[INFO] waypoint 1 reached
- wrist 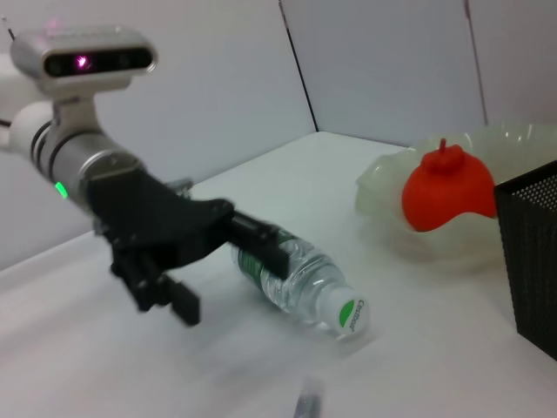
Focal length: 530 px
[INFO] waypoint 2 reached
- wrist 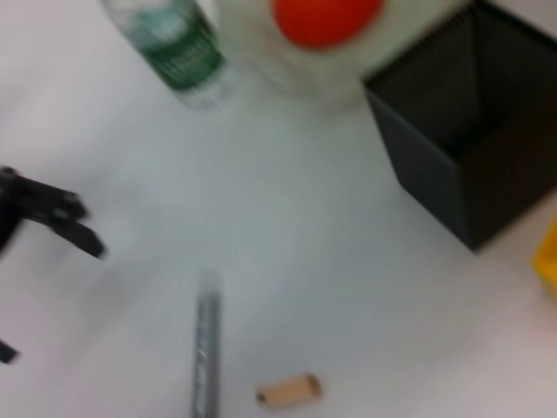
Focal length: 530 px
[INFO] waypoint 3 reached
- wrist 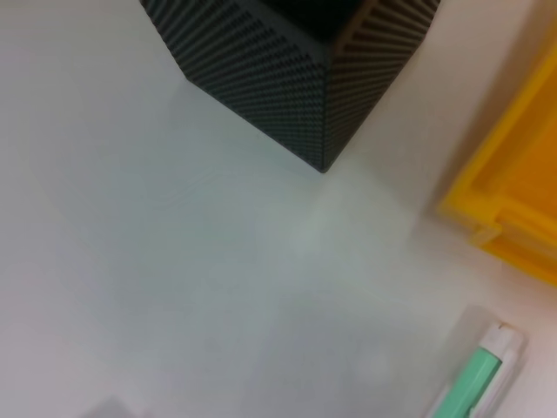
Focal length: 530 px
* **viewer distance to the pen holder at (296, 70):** 12.4 cm
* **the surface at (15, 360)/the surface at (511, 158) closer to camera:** the surface at (511, 158)
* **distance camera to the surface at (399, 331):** 19.8 cm
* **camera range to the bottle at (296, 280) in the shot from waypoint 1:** 41.6 cm
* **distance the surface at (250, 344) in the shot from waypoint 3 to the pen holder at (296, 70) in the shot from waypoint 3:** 11.4 cm
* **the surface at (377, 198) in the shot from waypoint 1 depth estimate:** 52.1 cm
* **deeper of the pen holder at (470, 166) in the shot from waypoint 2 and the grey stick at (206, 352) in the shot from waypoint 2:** the grey stick
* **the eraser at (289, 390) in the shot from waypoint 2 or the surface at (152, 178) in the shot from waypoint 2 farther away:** the surface at (152, 178) in the shot from waypoint 2
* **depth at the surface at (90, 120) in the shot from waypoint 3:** 21.8 cm
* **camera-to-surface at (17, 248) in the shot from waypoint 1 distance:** 80.3 cm
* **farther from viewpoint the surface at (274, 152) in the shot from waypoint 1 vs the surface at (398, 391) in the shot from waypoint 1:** the surface at (274, 152) in the shot from waypoint 1
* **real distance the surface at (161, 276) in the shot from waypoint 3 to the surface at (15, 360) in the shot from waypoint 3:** 6.4 cm
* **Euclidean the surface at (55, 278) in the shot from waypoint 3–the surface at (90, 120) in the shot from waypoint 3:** 6.5 cm
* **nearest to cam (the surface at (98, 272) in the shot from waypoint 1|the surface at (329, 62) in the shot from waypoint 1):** the surface at (98, 272) in the shot from waypoint 1
